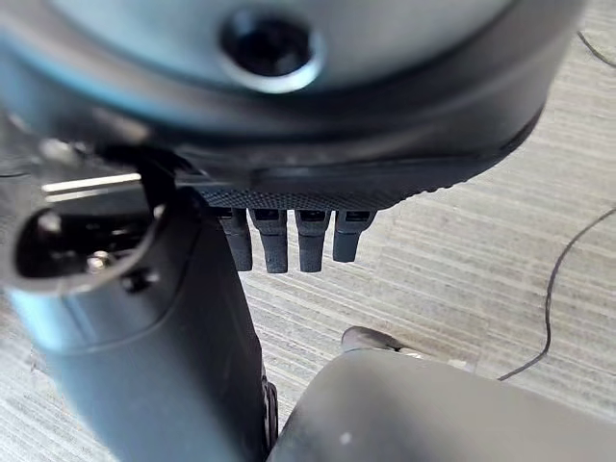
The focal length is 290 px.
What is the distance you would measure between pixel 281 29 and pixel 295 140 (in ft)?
0.047

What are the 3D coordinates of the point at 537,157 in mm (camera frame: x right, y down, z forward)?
(460, -167, 577)

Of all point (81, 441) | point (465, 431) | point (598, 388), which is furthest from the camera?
point (81, 441)

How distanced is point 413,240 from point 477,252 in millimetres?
119

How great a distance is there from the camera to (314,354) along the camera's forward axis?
22.01 inches

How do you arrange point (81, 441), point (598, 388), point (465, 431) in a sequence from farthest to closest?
1. point (81, 441)
2. point (598, 388)
3. point (465, 431)

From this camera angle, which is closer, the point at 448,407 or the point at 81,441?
the point at 448,407

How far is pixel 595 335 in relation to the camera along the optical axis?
0.494 meters

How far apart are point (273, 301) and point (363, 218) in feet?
1.674

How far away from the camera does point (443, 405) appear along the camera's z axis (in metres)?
0.109

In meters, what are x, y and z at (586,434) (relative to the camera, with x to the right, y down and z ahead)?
(0.163, 0.113, 0.165)

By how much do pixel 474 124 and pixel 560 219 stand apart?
66.8 cm

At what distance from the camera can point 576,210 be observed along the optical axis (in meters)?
0.544

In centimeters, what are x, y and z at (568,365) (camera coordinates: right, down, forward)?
(44.7, 21.2, 49.2)

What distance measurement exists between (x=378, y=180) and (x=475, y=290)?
57.7 cm

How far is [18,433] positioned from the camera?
768mm

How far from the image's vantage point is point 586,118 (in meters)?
0.581

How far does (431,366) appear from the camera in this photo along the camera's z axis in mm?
123

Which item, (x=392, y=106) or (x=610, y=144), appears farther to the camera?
(x=610, y=144)

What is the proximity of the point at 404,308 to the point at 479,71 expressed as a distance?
0.551 meters

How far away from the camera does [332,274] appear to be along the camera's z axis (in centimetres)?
58.8

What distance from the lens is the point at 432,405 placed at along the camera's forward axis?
0.106m

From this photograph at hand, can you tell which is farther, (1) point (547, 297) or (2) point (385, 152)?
(1) point (547, 297)
